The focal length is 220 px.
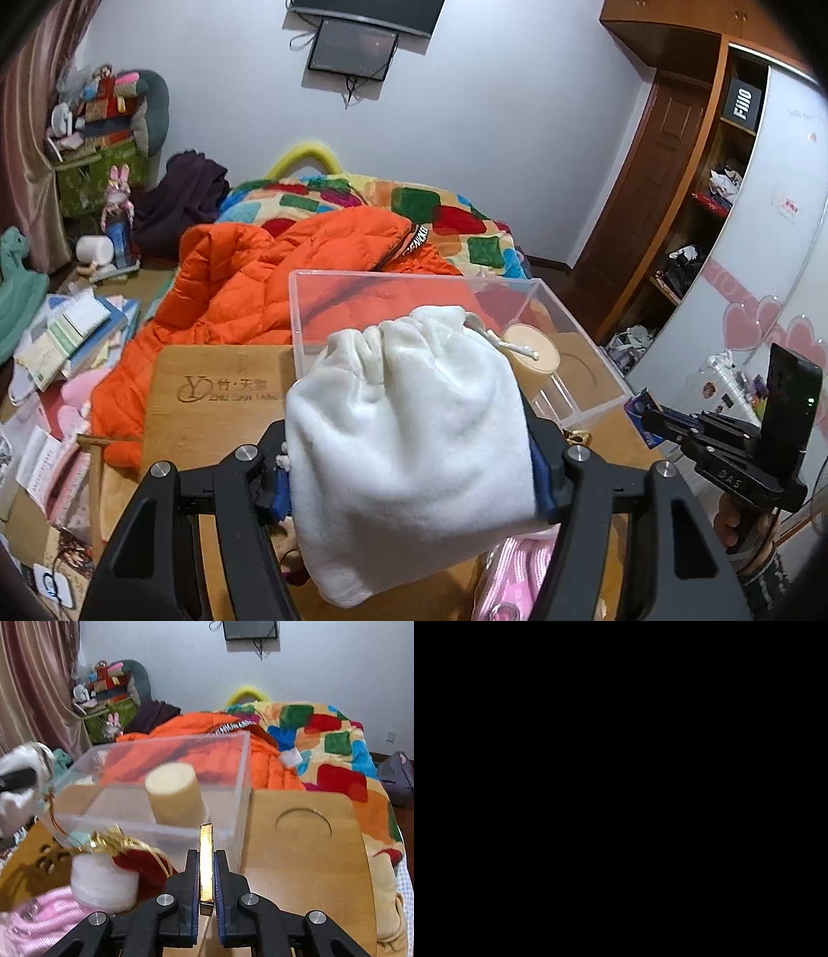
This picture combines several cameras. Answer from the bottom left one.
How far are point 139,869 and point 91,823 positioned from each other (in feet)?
0.207

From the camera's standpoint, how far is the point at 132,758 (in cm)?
32.0

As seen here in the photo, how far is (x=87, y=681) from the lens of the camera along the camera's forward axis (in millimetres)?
1678

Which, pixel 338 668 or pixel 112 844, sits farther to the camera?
pixel 338 668

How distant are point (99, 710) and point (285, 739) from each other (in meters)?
1.547

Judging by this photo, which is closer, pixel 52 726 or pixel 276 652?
pixel 276 652

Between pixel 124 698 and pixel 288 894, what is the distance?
6.407ft

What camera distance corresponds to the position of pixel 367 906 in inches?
5.58

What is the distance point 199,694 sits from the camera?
176.8 centimetres

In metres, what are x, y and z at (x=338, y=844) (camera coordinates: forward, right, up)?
(0.205, 0.147, -0.060)

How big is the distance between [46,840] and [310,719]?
908 millimetres

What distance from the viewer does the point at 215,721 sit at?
465 millimetres

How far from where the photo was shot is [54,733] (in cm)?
155.2

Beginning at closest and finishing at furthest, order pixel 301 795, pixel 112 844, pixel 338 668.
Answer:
pixel 112 844
pixel 301 795
pixel 338 668

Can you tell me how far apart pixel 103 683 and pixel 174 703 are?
2.211 feet

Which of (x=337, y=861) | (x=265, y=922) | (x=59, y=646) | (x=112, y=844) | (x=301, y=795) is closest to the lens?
(x=265, y=922)

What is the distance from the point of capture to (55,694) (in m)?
1.452

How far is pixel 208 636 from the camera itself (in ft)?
4.711

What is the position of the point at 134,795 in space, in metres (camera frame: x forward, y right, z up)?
(0.322, -0.110, -0.009)

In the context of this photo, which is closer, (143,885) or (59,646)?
(143,885)

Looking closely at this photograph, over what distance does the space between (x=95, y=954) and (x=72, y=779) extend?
0.302 m

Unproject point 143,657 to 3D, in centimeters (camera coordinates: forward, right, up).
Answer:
(166.5, -56.6, 120.9)

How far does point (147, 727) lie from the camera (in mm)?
1035
